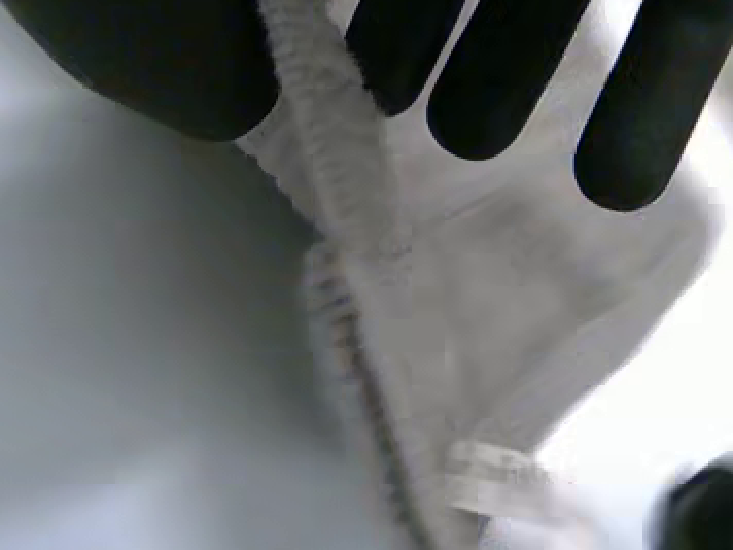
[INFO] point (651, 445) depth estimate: 29.1cm
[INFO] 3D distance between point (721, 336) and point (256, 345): 26.8cm
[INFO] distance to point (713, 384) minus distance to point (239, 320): 16.5cm
